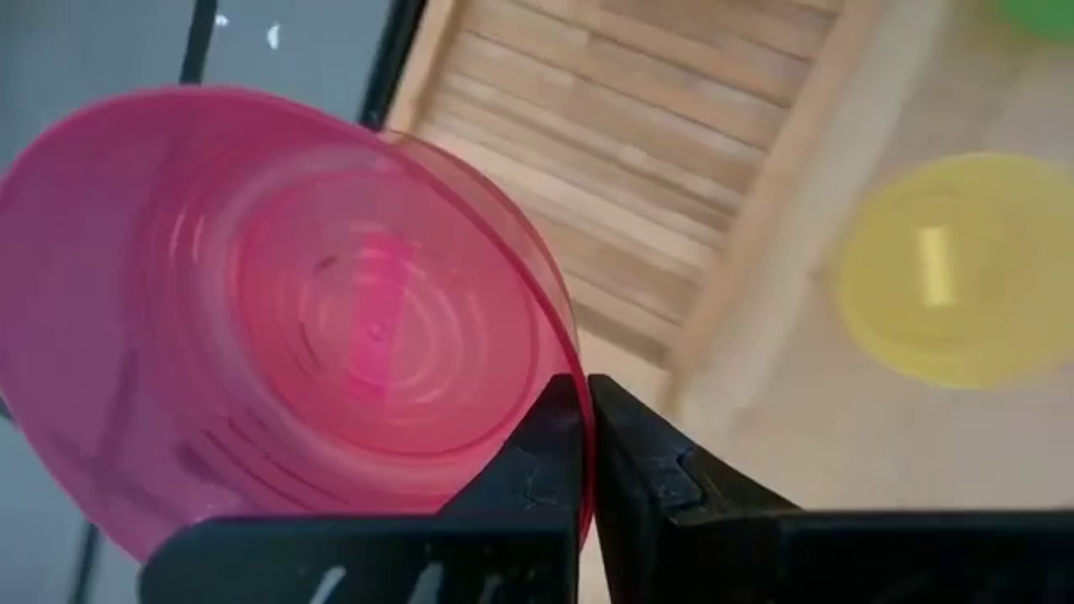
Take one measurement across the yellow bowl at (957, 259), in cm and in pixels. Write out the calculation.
Physical size: about 12.2 cm
Edges: (954, 158), (954, 386)
Apparent size = 386 - 158 = 228 px
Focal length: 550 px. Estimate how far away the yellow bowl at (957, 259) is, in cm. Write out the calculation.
Distance from the camera = focal length * physical size / apparent size = 550 * 12.2 / 228 = 29.4 cm
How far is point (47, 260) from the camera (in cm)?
10.6
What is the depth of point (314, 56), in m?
1.277
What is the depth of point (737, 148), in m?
0.330
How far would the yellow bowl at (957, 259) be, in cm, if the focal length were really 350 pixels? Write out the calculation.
Distance from the camera = focal length * physical size / apparent size = 350 * 12.2 / 228 = 18.7 cm
